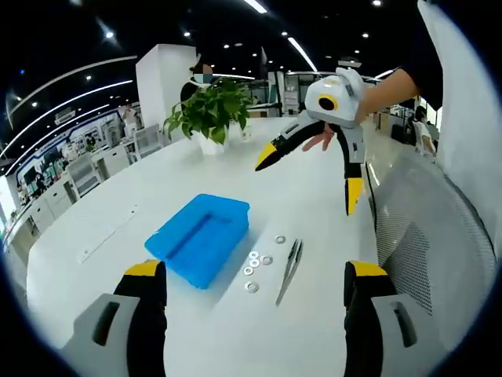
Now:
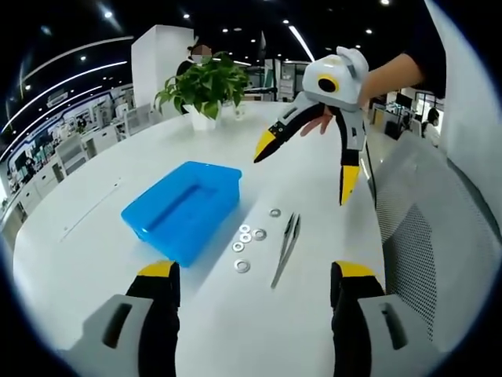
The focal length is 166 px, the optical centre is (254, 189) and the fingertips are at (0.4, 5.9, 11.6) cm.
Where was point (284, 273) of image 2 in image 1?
[287, 293]
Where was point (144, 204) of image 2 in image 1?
[164, 235]
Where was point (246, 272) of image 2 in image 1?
[255, 292]
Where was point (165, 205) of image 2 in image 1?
[182, 235]
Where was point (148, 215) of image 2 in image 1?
[168, 245]
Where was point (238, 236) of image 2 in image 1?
[247, 261]
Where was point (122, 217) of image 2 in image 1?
[146, 247]
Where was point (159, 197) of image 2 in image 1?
[177, 228]
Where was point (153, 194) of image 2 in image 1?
[171, 226]
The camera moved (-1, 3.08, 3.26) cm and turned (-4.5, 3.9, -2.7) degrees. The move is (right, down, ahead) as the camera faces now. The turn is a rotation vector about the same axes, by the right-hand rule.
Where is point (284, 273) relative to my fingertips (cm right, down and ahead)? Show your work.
Match in image 1: (287, 293)
Lens distortion: too large to triangulate
Depth by eye: about 17.2 cm
Right of the camera: about 3.5 cm
Down from the camera: about 9.8 cm
Offset = (right, down, depth) - fingertips = (3.5, 9.8, 17.2) - (0.4, 5.9, 11.6) = (3.1, 3.9, 5.6) cm
Between the fingers? no
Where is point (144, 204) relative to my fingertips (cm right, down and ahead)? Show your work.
Match in image 1: (164, 235)
Lens distortion: too large to triangulate
Depth by eye: about 21.7 cm
Right of the camera: about -17.1 cm
Down from the camera: about 2.4 cm
Offset = (right, down, depth) - fingertips = (-17.1, 2.4, 21.7) - (0.4, 5.9, 11.6) = (-17.5, -3.5, 10.1) cm
Between the fingers? no
